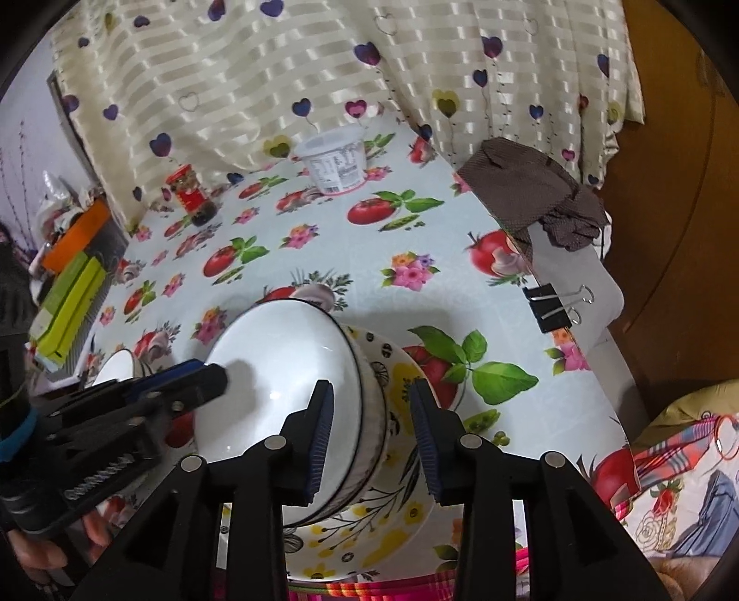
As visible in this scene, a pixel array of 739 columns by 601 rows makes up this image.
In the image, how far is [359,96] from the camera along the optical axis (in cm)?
50.8

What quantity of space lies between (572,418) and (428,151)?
1.356 feet

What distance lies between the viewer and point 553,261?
1.653 ft

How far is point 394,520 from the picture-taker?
12.9 centimetres

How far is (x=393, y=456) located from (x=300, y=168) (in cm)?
59.7

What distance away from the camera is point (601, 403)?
0.14 m

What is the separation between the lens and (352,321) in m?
0.27

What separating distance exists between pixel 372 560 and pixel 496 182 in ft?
2.27

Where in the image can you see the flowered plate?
(407,522)

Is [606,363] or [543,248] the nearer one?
[543,248]

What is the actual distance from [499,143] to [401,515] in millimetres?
743

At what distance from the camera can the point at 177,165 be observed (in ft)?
1.72

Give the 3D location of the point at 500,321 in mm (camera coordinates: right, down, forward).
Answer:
(114, 6, 228)

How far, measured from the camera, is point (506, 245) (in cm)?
27.2

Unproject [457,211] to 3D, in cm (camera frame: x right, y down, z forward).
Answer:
(11.0, -12.8, 32.6)

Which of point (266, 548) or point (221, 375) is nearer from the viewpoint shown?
point (266, 548)

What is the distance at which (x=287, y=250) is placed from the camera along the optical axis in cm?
36.5

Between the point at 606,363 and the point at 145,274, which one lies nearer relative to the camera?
the point at 145,274
